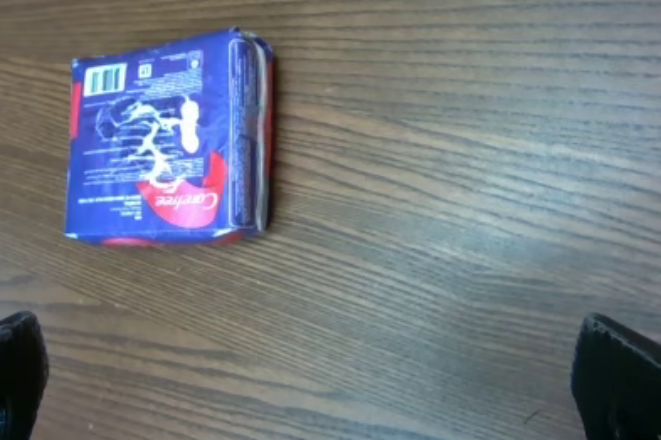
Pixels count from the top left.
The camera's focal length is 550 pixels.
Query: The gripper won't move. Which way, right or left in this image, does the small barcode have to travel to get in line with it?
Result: right
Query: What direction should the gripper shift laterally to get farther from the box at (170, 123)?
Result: right
